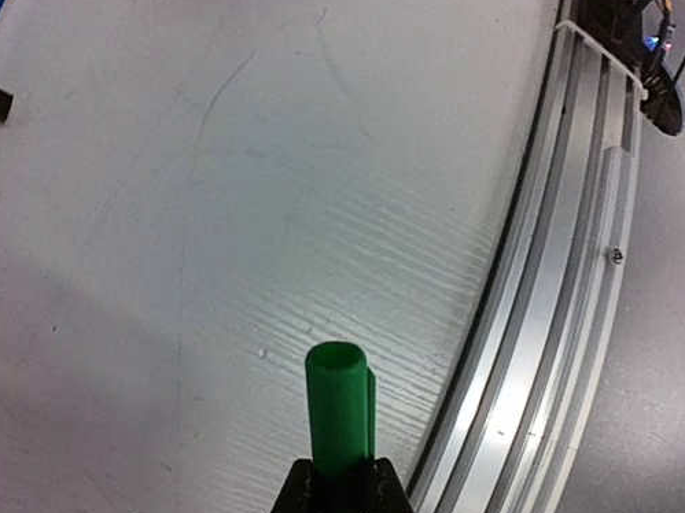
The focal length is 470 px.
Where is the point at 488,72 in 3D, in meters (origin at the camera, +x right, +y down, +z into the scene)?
(0.094, -0.119, 0.276)

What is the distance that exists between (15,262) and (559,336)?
27.9 cm

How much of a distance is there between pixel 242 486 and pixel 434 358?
0.111 m

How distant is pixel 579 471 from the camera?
0.232 meters

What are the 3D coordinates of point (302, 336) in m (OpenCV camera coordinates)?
(-0.018, 0.037, 0.210)

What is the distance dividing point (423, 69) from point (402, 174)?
0.238 ft

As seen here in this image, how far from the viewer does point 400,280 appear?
0.756ft

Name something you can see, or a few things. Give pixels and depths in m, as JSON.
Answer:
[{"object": "green marker cap", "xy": [338, 428], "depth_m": 0.080}]

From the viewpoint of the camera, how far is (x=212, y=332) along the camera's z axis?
0.650ft

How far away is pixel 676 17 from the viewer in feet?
1.268

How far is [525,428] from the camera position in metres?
0.225

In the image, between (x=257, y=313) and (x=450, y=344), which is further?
(x=450, y=344)

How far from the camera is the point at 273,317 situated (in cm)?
20.8

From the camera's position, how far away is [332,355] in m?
0.080

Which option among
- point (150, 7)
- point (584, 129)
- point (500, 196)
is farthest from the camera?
point (584, 129)

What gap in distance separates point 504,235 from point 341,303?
10.6cm

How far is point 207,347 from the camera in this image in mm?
196

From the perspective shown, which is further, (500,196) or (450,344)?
(500,196)
